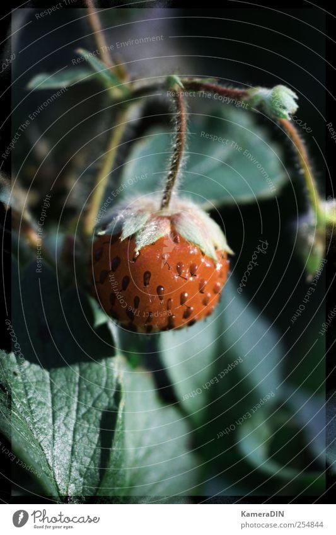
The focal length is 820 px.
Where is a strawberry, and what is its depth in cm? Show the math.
Position in the image: (159, 266)
Edge pixels: (96, 293), (224, 237)
Span in the image = √((224 - 96)² + (293 - 237)²) = 140 px
Real span ≈ 2.0 cm
Distance from the camera = focal length · real span / span in the image = 820 · 2.0 / 140 = 11.7 cm
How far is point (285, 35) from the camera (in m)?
0.155
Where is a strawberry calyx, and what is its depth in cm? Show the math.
Position in the image: (165, 224)
Edge pixels: (108, 217), (223, 233)
Span in the image = √((223 - 108)² + (233 - 217)²) = 116 px
Real span ≈ 1.6 cm
Distance from the camera = focal length · real span / span in the image = 820 · 1.6 / 116 = 11.3 cm
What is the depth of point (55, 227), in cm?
14.4
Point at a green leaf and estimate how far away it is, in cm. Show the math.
Position in the image: (212, 161)
Edge pixels: (124, 167), (280, 158)
Span in the image = √((280 - 124)² + (167 - 158)²) = 156 px
Real span ≈ 2.9 cm
Distance from the camera = focal length · real span / span in the image = 820 · 2.9 / 156 = 15.2 cm
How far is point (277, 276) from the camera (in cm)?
14.9
